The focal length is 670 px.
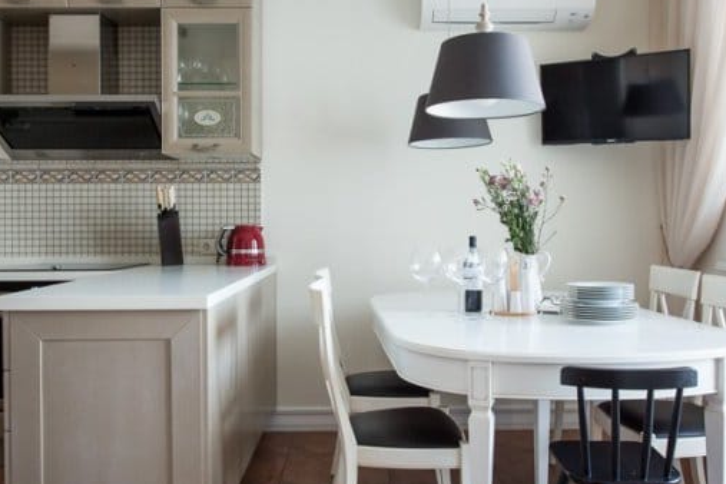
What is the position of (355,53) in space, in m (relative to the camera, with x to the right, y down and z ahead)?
(-0.04, -1.01, 3.63)

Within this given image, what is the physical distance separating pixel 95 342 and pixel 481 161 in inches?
92.3

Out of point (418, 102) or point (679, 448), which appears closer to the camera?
point (679, 448)

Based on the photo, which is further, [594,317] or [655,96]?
[655,96]

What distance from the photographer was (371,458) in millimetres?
1955

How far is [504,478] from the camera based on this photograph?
9.49ft

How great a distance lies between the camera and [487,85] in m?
2.03

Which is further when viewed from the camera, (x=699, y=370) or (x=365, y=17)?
(x=365, y=17)

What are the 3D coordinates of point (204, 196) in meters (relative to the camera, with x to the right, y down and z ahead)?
(-0.86, -0.24, 3.64)

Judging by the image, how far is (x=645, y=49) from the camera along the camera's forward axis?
12.0 ft

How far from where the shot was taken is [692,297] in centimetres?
261

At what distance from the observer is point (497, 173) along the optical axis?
3.60 m

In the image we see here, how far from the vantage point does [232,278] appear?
99.4 inches

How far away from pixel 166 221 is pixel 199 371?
5.33 feet

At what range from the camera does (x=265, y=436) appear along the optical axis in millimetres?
3536

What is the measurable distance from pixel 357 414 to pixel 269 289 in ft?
4.20

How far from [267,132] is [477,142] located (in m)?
1.15

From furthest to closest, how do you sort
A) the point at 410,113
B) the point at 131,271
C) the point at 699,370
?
the point at 410,113, the point at 131,271, the point at 699,370

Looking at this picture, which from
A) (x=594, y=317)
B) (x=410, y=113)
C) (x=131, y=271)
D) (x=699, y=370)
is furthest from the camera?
(x=410, y=113)

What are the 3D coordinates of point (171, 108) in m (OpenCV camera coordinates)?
(-0.93, -0.65, 3.27)

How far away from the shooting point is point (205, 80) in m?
3.31

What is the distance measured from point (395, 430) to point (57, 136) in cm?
242

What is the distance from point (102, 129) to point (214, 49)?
703 mm
